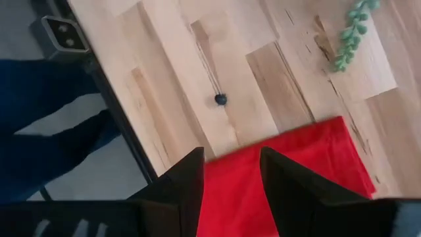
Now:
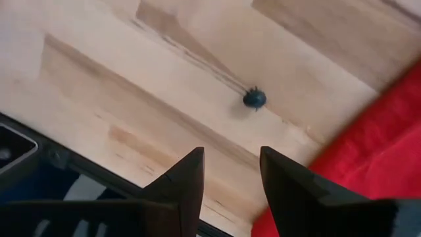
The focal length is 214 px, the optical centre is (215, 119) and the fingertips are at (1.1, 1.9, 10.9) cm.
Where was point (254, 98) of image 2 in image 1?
[221, 98]
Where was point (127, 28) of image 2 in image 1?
[183, 27]
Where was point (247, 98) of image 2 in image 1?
[217, 96]
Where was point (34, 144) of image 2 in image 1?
[84, 48]
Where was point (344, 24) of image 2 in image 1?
[279, 90]
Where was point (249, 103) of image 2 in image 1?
[217, 100]
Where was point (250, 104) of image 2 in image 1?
[217, 101]
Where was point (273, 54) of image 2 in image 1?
[242, 83]
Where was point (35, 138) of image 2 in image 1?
[86, 45]
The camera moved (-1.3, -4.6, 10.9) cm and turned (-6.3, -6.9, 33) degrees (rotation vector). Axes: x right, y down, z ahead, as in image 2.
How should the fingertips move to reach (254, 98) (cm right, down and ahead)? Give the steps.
Same point in image 1: (221, 98)
Lens distortion: small
With the camera's turn undone = (221, 98) rotated by (6.3, 6.9, -33) degrees = (226, 68)
Shift in y = 68 - 98 = -30 px
Pixels from centre = 68 - 119 = -51 px
Depth = (focal length * move down - pixels from centre * move ahead) / shift = (214 * (-4.6) - (-51) * 10.9) / (-30) = (-984.4 - (-555.9)) / (-30) = -428.5 / (-30) = 14.3 cm
Right of the camera = (x - centre x) * depth / focal length = (254 - 215) * 14.3 / 214 = 2.6 cm
Down from the camera = (y - centre y) * depth / focal length = (98 - 119) * 14.3 / 214 = -1.4 cm
Offset = (right, down, depth) - fingertips = (2.6, -1.4, 14.3) - (1.1, 1.9, 10.9) = (1.5, -3.3, 3.4) cm
If I closed now, would that point be between the fingertips? no
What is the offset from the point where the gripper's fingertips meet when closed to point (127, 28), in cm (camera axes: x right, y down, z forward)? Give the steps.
Same point in image 1: (183, 27)
Lens distortion: small
With the camera's turn undone = (183, 27) rotated by (6.3, 6.9, -33) degrees = (154, 28)
Shift in x = 154 - 127 = 27 px
Pixels from centre = 154 - 215 = -61 px
Depth = (focal length * move right - pixels from centre * move ahead) / shift = (214 * (-1.3) - (-61) * 10.9) / 27 = (-278.2 - (-664.9)) / 27 = 386.7 / 27 = 14.3 cm
Right of the camera = (x - centre x) * depth / focal length = (127 - 215) * 14.3 / 214 = -5.9 cm
Down from the camera = (y - centre y) * depth / focal length = (28 - 119) * 14.3 / 214 = -6.1 cm
Offset = (right, down, depth) - fingertips = (-5.9, -6.1, 14.3) - (1.1, 1.9, 10.9) = (-7.0, -8.0, 3.4) cm
If I closed now, would that point be between the fingertips? no
